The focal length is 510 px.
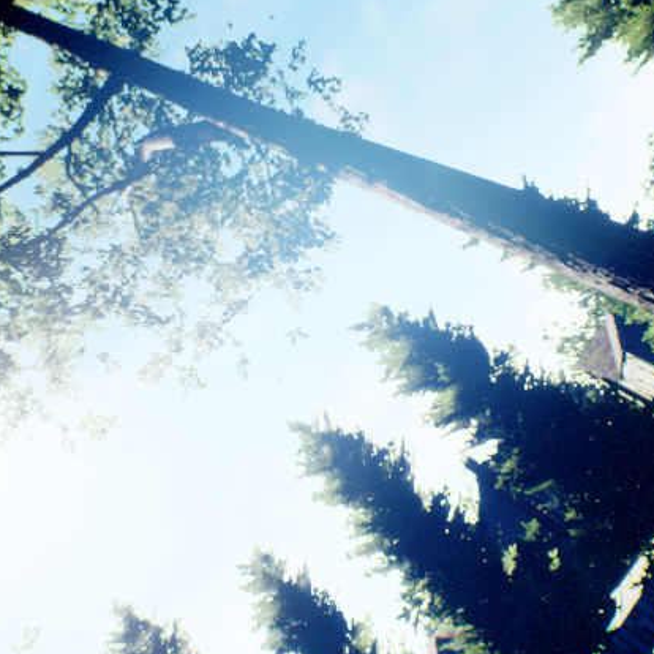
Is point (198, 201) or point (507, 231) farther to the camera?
point (198, 201)

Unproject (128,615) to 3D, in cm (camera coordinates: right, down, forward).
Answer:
(-772, 1104, 2007)

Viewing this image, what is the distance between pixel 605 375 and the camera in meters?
47.9

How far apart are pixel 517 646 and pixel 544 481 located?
494cm

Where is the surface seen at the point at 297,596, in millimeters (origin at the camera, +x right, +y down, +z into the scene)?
(-1068, 9225, 18273)

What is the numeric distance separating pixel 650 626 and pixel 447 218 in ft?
40.0

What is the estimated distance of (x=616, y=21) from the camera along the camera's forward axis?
19.3 metres

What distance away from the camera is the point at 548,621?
1452 cm

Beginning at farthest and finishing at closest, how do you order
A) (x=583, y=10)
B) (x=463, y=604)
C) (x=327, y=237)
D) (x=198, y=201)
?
1. (x=583, y=10)
2. (x=463, y=604)
3. (x=327, y=237)
4. (x=198, y=201)

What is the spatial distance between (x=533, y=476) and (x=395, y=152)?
12189 millimetres

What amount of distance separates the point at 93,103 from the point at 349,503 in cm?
1583

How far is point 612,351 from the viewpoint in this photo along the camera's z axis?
48.9 metres

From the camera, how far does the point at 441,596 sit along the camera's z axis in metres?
15.3

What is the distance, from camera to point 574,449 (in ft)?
50.7

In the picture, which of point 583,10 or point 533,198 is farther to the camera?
point 583,10

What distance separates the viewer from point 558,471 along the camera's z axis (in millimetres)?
15483

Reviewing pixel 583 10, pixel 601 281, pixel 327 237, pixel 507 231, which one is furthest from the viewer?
pixel 583 10

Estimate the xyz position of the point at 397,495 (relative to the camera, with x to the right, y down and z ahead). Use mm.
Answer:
(2240, 5383, 17108)

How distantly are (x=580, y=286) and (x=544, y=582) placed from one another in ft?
31.1

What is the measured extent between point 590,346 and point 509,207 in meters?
53.3

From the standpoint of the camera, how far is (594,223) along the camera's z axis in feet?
14.9

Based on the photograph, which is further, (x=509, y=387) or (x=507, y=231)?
(x=509, y=387)

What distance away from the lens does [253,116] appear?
21.6 feet
